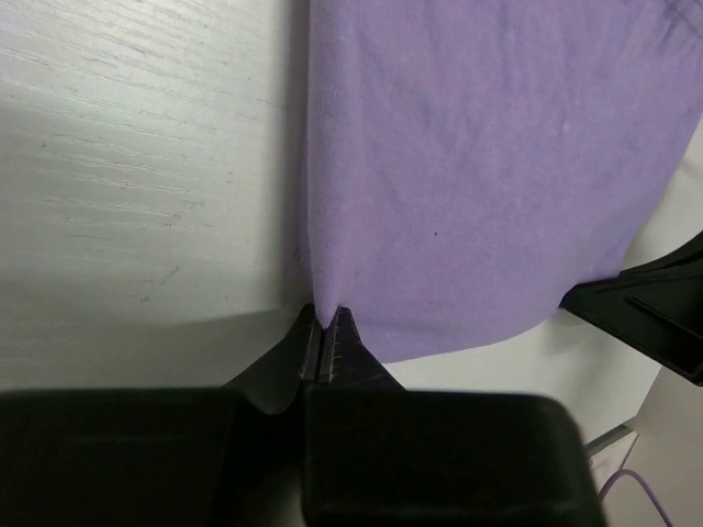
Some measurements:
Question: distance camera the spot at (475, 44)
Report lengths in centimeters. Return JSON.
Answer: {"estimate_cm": 14.5}

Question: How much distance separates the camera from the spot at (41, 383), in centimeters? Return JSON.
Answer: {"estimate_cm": 10.6}

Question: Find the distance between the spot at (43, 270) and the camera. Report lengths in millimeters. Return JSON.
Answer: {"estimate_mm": 97}

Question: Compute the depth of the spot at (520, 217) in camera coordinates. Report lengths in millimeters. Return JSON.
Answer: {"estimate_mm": 202}

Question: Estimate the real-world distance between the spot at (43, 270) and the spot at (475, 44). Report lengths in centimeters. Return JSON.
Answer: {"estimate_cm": 14.4}

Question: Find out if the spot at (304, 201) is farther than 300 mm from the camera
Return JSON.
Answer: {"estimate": false}

